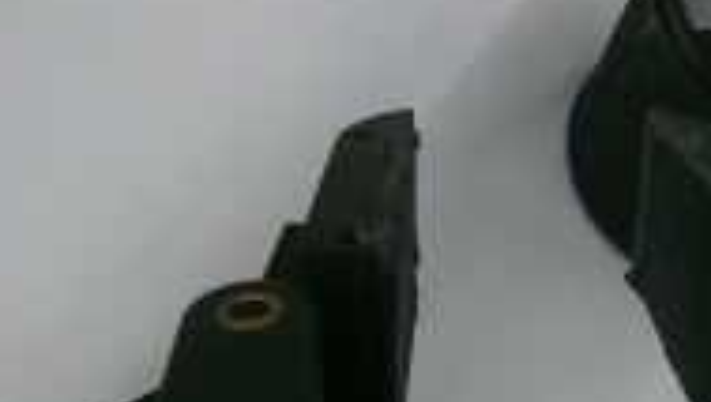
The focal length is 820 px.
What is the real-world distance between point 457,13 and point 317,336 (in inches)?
8.02

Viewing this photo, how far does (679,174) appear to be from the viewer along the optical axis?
89mm

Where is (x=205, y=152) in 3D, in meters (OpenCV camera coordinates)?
(-0.043, -0.015, 0.248)

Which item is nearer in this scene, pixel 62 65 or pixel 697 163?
pixel 697 163

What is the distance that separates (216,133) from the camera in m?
0.25

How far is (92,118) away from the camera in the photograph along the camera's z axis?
253 mm

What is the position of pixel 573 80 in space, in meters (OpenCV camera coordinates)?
(0.069, -0.038, 0.248)

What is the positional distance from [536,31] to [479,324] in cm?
9.5

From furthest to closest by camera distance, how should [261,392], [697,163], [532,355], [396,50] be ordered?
1. [396,50]
2. [532,355]
3. [697,163]
4. [261,392]

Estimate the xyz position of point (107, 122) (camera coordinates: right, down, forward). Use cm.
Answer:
(-7.3, -2.4, 25.2)

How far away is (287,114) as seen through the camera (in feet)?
0.82

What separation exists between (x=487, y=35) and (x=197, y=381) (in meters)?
0.21

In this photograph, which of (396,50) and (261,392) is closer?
(261,392)

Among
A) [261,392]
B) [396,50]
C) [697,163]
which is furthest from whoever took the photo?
[396,50]

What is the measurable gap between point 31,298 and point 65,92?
0.06 metres

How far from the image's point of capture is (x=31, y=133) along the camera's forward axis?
0.25 m

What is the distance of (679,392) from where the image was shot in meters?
0.22

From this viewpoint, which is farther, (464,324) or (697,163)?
(464,324)

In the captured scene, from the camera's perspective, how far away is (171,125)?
0.25m

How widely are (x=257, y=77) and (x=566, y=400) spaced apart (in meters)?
0.13

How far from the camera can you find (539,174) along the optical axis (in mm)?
239

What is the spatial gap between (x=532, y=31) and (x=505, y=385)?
11.0 cm

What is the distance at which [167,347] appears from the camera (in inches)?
9.09
